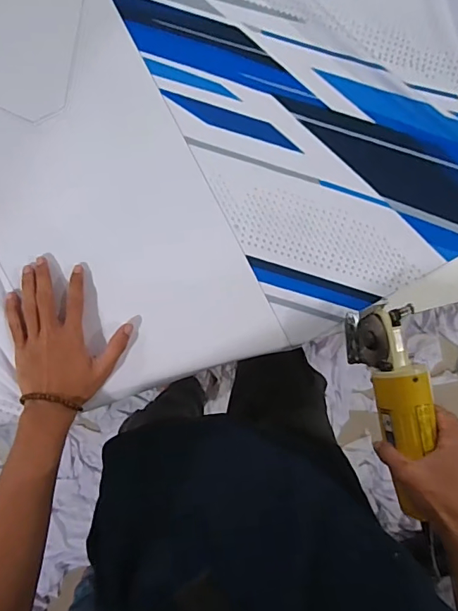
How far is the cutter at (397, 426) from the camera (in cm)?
53.5
